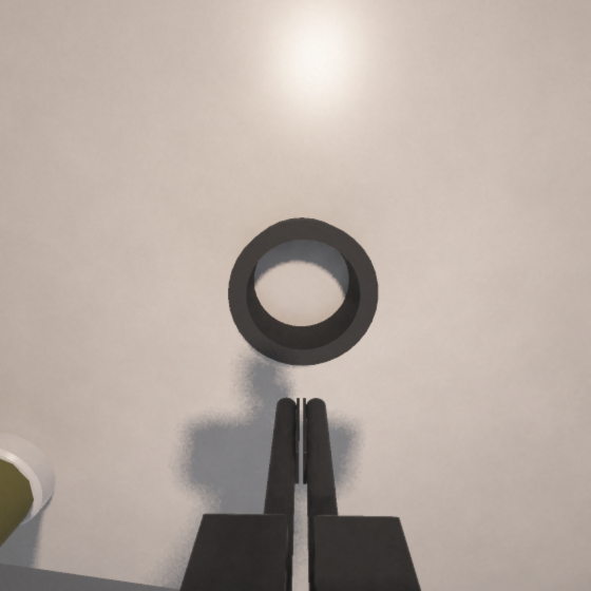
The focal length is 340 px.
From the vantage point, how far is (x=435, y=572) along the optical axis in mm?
352

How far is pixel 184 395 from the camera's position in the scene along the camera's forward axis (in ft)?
0.975

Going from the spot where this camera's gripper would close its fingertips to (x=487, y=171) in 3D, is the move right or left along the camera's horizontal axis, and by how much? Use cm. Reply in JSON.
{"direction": "right", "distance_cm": 14.0}

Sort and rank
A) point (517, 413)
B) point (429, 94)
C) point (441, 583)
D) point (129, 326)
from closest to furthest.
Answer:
point (429, 94)
point (129, 326)
point (517, 413)
point (441, 583)

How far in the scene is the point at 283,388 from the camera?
296 millimetres

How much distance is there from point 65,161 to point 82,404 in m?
0.202

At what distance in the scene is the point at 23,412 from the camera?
11.82 inches

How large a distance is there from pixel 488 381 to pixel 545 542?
0.655 feet

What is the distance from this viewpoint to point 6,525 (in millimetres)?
271

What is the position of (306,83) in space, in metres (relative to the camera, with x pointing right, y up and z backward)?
(0.008, 0.147, -0.236)

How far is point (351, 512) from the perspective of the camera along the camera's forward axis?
331 mm

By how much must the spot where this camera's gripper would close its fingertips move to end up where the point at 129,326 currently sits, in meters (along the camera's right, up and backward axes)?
(-0.140, 0.015, -0.161)

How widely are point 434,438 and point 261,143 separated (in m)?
0.293

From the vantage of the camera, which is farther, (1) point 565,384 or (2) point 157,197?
(1) point 565,384

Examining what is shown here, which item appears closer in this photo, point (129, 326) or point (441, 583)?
point (129, 326)

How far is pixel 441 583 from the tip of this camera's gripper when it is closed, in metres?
0.383

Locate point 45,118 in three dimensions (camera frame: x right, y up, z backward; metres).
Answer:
(-0.177, 0.126, -0.241)

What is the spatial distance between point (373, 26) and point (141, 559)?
1.669 feet

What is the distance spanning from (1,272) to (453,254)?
35.8 centimetres

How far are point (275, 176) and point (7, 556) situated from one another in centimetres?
45.6

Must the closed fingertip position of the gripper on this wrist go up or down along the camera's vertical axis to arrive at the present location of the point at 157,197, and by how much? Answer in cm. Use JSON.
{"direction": "up", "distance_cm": 11.4}

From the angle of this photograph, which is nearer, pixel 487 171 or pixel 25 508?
pixel 487 171

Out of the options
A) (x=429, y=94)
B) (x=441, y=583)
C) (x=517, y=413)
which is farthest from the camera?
(x=441, y=583)

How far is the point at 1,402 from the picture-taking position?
0.298 m

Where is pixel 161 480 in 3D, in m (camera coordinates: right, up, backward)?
(-0.126, -0.175, -0.320)

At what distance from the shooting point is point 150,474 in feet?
1.043

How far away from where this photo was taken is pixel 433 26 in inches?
8.98
